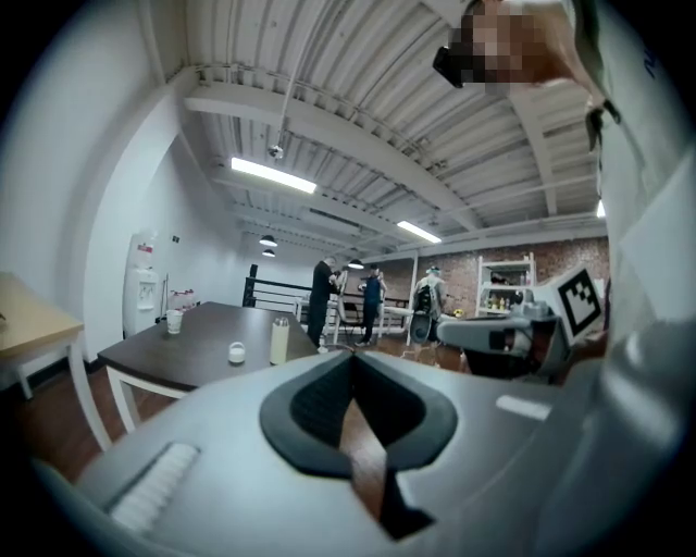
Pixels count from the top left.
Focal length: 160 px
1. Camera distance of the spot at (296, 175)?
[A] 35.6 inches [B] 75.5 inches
B
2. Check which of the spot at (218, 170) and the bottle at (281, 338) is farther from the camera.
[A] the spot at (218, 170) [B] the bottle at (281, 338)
A
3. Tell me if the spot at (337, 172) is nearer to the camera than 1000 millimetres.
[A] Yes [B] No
B
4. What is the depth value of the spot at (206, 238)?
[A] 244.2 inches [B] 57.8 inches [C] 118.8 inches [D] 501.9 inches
C
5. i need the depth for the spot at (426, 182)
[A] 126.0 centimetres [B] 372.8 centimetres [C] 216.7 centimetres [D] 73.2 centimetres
C
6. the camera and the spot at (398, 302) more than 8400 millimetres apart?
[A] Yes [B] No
B
